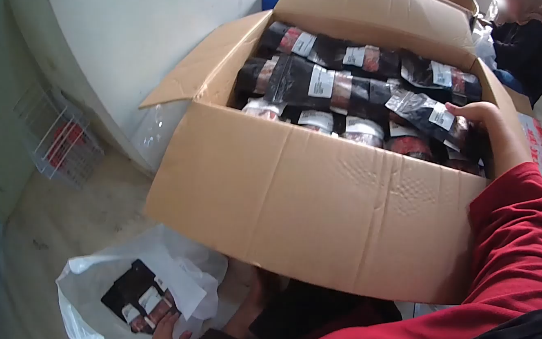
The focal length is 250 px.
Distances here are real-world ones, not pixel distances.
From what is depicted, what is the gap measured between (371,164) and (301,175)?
3.96 inches

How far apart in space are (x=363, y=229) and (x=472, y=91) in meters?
0.49

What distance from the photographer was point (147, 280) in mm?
614

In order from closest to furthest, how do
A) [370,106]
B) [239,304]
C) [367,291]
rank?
1. [367,291]
2. [370,106]
3. [239,304]

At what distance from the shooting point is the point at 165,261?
36.2 centimetres

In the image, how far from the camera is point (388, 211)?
0.31 metres

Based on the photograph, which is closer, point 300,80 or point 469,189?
point 469,189

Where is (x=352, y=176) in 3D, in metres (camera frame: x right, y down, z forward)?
(0.111, 0.011, 0.333)

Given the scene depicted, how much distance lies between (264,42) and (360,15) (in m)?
0.29

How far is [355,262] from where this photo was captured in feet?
0.96

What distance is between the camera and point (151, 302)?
582 mm

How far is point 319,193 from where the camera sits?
0.33m

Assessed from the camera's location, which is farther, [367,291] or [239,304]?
[239,304]

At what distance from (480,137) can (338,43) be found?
1.463ft

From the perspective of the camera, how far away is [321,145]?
0.35 m

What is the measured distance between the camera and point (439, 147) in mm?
436

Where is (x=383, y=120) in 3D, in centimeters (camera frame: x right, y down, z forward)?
(24.1, -10.2, 49.3)

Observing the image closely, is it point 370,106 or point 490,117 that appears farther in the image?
point 370,106

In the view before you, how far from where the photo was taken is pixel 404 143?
0.45 metres

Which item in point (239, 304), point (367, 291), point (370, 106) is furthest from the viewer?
point (239, 304)

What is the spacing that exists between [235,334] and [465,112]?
74.3 centimetres

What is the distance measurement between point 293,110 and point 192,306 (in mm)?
424

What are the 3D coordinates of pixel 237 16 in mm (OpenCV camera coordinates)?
(-135, -529, 758)
